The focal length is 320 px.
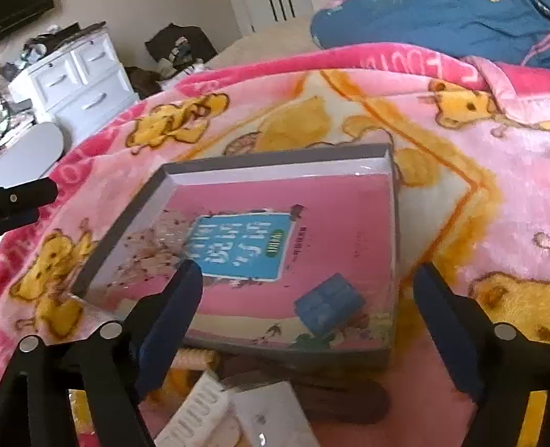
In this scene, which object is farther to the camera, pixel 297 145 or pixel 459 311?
pixel 297 145

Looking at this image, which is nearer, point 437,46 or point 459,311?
point 459,311

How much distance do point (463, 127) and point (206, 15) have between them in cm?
296.6

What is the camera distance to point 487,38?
0.374 meters

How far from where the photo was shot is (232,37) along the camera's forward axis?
2951 millimetres

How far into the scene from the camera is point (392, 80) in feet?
1.474

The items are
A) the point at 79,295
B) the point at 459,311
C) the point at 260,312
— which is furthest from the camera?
the point at 79,295

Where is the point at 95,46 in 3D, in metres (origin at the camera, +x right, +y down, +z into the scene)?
(-0.932, -0.837, 1.227)

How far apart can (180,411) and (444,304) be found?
17.5 centimetres

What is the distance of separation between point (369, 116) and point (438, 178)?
17.1cm

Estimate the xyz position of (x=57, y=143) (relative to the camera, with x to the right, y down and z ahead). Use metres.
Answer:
(-0.943, -0.300, 1.102)

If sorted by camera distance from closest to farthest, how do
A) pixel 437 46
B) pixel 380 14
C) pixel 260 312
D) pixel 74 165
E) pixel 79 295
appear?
pixel 260 312 → pixel 79 295 → pixel 437 46 → pixel 380 14 → pixel 74 165

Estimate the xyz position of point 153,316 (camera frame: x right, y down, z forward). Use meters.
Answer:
(-0.035, 0.027, 0.085)

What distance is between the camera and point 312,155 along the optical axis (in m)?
0.354

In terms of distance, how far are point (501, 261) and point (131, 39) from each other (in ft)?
7.789

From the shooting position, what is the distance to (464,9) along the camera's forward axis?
1.212 ft

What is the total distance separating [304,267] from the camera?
27.6cm

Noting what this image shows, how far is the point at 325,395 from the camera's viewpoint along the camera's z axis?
183 mm

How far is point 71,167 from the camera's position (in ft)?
1.732

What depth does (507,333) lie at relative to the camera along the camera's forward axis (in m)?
0.066

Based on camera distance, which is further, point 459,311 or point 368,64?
point 368,64

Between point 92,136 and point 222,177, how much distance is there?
37.9 centimetres
